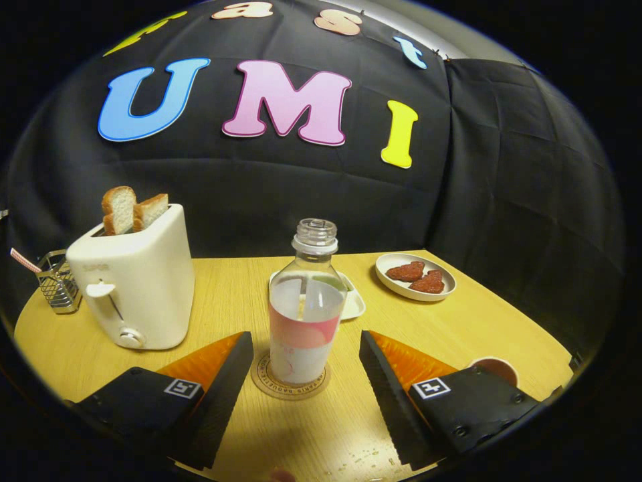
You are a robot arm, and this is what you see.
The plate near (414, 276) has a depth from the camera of forty-six centimetres.
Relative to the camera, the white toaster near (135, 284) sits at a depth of fourteen centimetres.
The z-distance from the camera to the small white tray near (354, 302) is thirty-five centimetres.
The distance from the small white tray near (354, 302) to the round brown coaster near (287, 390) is twenty centimetres.
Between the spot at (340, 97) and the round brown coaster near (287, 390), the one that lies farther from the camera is the spot at (340, 97).
